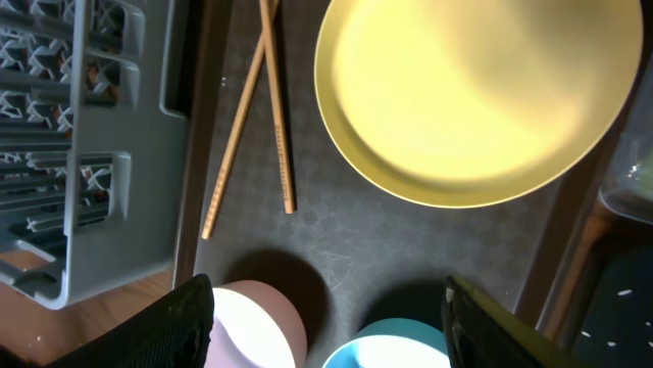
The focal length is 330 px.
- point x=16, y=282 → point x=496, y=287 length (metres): 0.385
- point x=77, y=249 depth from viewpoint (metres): 0.249
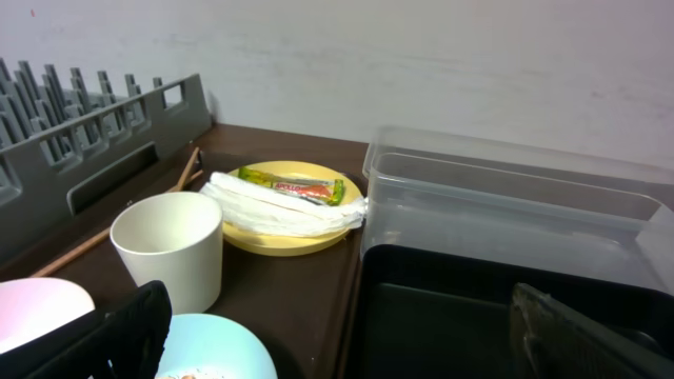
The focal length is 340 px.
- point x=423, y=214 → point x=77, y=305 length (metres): 0.331
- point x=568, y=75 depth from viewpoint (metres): 0.505
